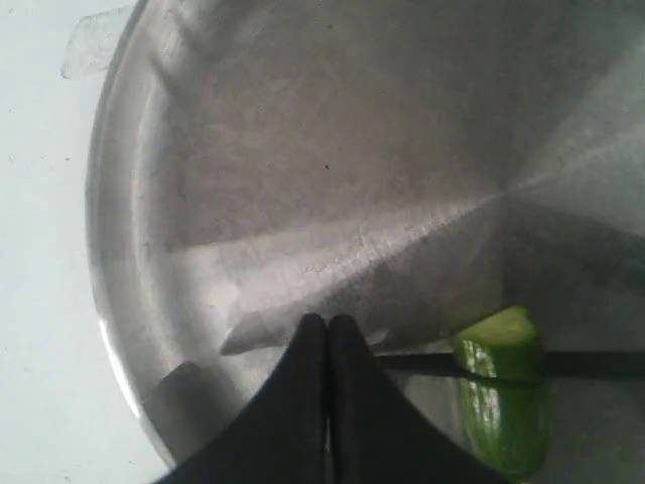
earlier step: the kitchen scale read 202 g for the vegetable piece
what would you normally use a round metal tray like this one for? holding or serving food
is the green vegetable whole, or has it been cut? cut at one end
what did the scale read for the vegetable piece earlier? the scale read 202 g.
How far away from the viewer does the spot at pixel 331,92 sit? I'd estimate 165 mm.
Which is more close to camera, the vegetable at 505,393 or the spot at pixel 148,80? The vegetable at 505,393 is the nearer one.
Say the depth of the spot at pixel 420,105. 163 mm, roughly.
What's the camera depth reading for the spot at pixel 112,72? Its depth is about 167 mm.
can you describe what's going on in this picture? a shiny round metal tray or plate sits on a white surface, with a piece of green vegetable towards the lower right. a long, thin dark object lies by the vegetable, and the black gripper fingers reach in from the bottom. there are shadows and bright reflections across the metal.
